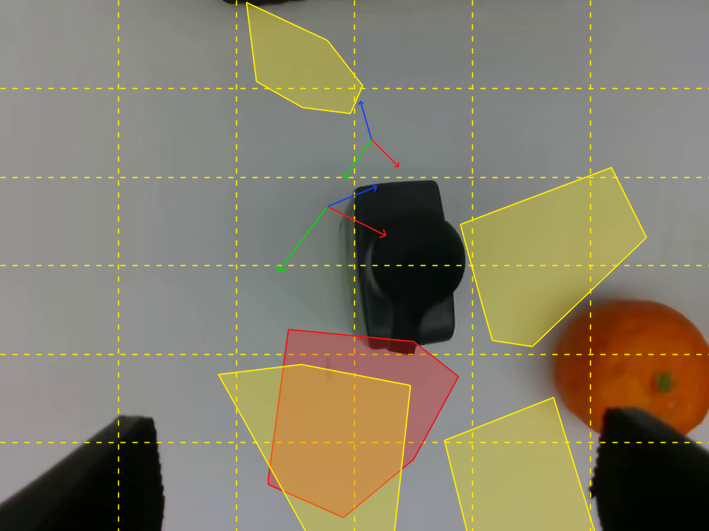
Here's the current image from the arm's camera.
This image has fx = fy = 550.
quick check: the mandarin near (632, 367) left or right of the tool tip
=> I'd say right.
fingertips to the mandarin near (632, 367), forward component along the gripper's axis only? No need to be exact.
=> Approx. 135 mm.
